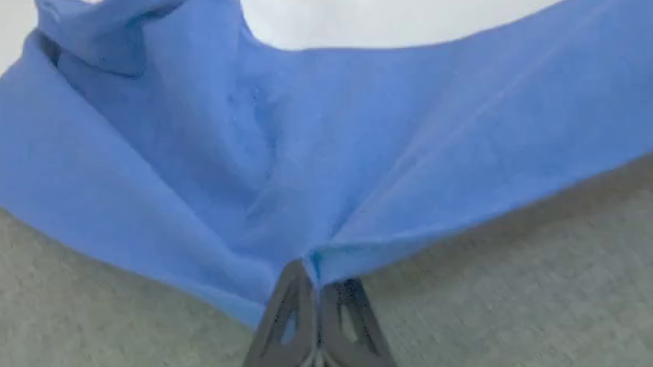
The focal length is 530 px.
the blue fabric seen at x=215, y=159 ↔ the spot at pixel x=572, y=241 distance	98 millimetres
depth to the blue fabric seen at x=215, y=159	155 millimetres
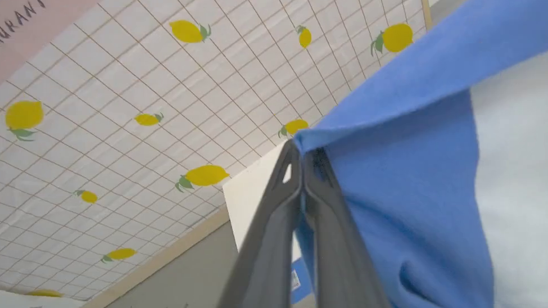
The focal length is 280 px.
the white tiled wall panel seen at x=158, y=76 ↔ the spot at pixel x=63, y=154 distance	252 millimetres
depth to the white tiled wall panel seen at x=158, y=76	527 millimetres
